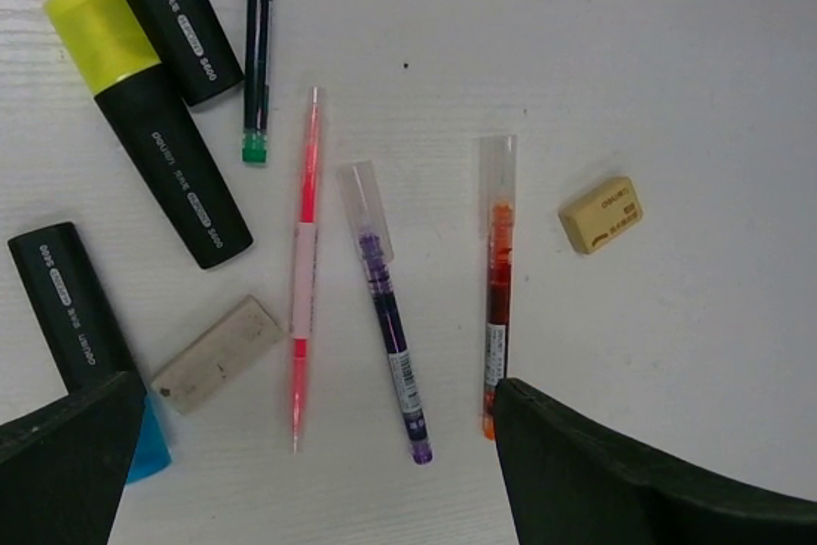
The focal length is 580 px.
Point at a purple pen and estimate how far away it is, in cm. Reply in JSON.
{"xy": [357, 177], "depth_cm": 23.8}
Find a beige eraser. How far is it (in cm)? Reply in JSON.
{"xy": [606, 211], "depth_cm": 25.8}
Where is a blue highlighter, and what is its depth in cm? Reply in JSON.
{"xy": [63, 285], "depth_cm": 21.1}
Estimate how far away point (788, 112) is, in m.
0.283
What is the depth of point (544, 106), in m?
0.252
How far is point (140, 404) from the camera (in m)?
0.153
